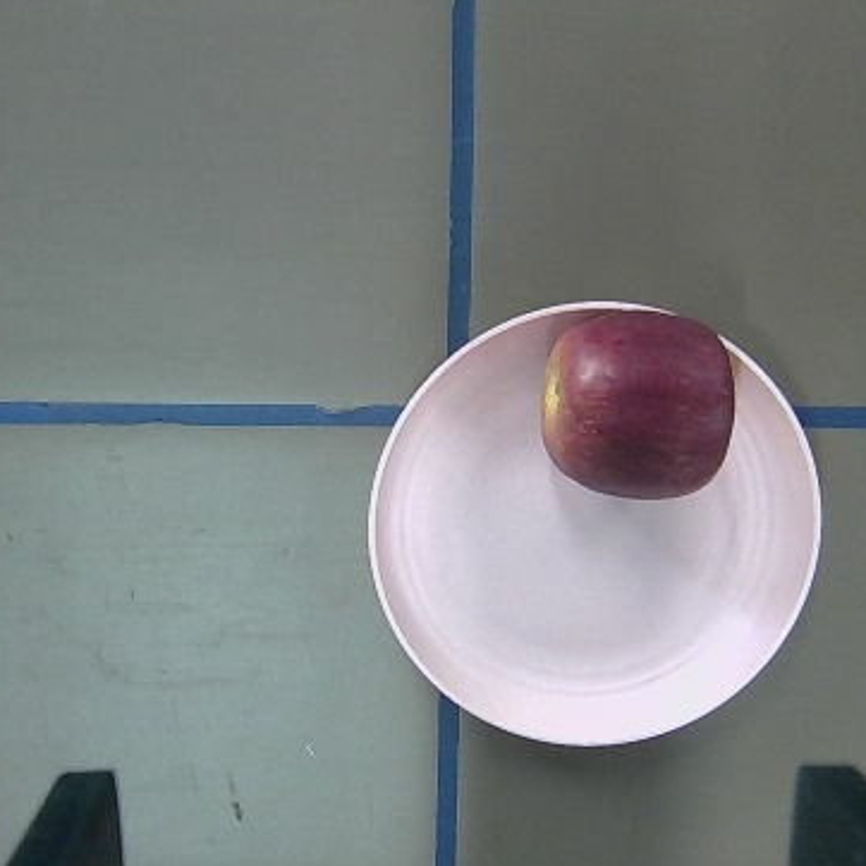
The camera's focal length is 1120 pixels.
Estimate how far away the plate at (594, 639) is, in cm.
49.1
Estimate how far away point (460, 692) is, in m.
0.509
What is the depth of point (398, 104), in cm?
48.9
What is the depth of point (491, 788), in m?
0.543
